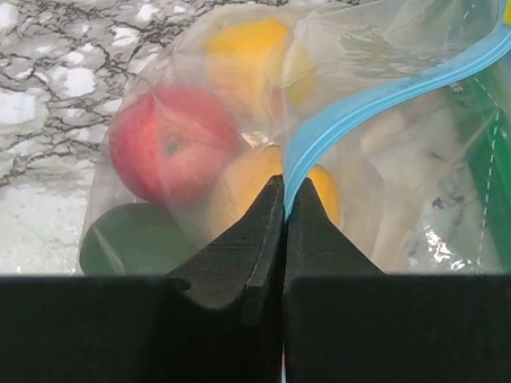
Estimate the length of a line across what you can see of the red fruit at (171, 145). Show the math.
True span: about 7.2 cm
Edge pixels: (123, 182), (223, 106)
Span in pixels = sqrt((223 - 123)^2 + (182 - 106)^2) = 126 px
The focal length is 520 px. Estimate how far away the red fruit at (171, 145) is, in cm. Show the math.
Depth = focal length * true span / span in pixels = 520 * 7.2 / 126 = 29.7 cm
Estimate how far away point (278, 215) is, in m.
0.111
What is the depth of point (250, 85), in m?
0.288
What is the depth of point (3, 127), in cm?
33.7
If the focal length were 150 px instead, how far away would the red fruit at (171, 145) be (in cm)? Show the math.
Depth = focal length * true span / span in pixels = 150 * 7.2 / 126 = 8.6 cm
